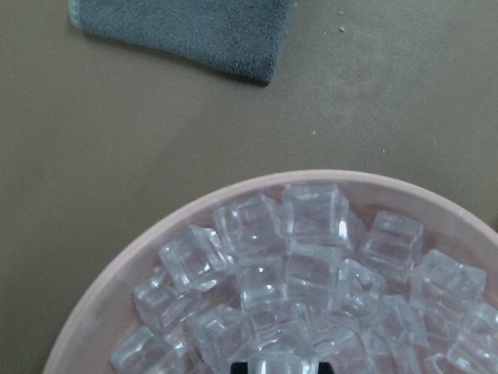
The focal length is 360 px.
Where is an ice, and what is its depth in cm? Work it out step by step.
Pixel: (194, 261)
Opposite edges: (169, 273), (221, 246)
Size in the image = sqrt((221 - 169)**2 + (273 - 246)**2) = 59 px
Actual size ~ 2.5 cm
Depth = focal length * actual size / size in the image = 360 * 2.5 / 59 = 15.3 cm
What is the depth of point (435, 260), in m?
0.17
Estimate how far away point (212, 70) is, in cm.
22.3
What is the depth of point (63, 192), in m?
0.21
